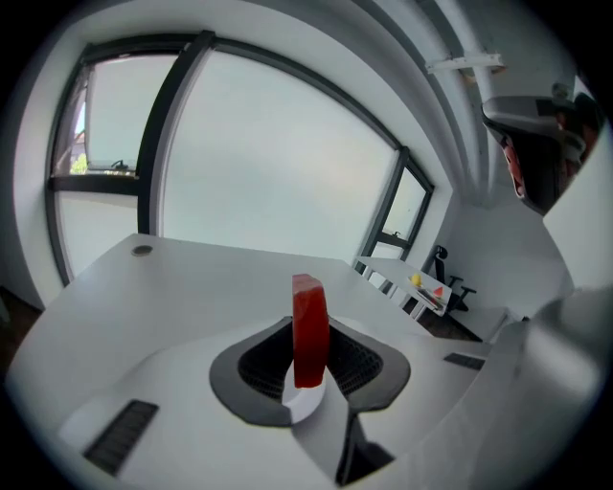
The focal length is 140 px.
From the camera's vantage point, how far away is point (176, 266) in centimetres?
30.1

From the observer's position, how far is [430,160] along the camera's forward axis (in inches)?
37.98

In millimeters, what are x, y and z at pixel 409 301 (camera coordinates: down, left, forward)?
(781, -1428, 1687)

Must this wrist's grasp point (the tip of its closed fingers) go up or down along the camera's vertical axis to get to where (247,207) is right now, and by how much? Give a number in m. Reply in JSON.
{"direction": "up", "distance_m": 0.281}

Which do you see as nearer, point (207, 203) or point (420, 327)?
point (420, 327)

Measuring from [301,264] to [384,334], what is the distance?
361 mm

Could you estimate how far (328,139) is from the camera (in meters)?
0.810

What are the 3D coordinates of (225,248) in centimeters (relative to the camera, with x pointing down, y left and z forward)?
(0.9, 28.7, 47.3)

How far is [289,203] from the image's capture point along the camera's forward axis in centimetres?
89.5

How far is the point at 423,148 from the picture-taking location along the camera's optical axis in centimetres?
86.6

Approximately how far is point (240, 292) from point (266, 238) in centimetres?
64.1

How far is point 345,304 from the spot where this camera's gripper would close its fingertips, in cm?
32.6

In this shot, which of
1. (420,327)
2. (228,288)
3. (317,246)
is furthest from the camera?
(317,246)

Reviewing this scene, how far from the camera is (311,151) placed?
2.654 ft

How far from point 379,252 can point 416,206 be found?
0.770 meters

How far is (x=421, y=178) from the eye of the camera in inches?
48.87

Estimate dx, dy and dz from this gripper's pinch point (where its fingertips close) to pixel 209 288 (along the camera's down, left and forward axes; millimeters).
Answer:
(45, 232, 179)

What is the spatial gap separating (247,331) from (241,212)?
0.717m

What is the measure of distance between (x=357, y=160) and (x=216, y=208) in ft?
3.333

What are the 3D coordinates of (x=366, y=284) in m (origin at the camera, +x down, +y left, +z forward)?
(0.158, -0.242, 0.551)

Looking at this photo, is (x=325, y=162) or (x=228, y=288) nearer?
(x=228, y=288)

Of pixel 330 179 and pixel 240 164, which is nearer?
pixel 240 164

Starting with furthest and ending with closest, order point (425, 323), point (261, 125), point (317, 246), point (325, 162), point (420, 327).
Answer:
point (425, 323) > point (317, 246) > point (325, 162) > point (261, 125) > point (420, 327)

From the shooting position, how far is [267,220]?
0.882 metres

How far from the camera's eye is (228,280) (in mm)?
336

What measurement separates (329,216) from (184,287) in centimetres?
97.4

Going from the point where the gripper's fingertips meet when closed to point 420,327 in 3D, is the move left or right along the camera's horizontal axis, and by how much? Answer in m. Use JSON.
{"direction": "right", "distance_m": 0.368}
